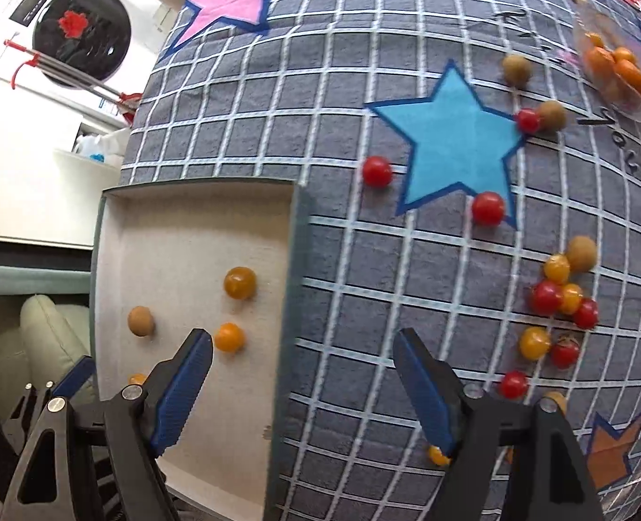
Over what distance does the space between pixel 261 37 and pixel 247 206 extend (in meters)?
0.183

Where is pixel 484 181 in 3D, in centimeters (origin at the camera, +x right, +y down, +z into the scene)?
(11.3, -5.3, 17.0)

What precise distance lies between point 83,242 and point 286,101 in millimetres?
810

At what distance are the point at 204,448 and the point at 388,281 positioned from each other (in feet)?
0.734

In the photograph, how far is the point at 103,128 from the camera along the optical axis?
86.2 cm

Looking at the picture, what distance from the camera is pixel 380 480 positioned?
176mm

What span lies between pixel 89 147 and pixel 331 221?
3.690ft

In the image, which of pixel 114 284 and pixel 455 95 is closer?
pixel 455 95

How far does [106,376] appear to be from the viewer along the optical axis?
232 millimetres

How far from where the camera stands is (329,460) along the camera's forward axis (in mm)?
188

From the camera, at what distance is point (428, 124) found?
18.1 cm

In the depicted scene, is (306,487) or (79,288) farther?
(79,288)

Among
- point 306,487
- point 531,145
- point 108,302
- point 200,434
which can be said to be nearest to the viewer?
point 531,145

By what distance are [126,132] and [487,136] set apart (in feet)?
3.596

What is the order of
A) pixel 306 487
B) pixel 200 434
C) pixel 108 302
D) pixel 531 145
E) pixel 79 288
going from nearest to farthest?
pixel 531 145 → pixel 306 487 → pixel 200 434 → pixel 108 302 → pixel 79 288

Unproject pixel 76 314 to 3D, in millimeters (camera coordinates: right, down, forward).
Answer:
(-751, 173, 650)

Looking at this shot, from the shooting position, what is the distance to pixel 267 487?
0.166 metres

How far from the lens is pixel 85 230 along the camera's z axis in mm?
649

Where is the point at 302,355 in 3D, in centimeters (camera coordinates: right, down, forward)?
(-1.2, 6.8, 19.8)

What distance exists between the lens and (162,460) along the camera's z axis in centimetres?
22.7

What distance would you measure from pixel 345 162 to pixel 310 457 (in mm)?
226

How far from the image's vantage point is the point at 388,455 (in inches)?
6.95
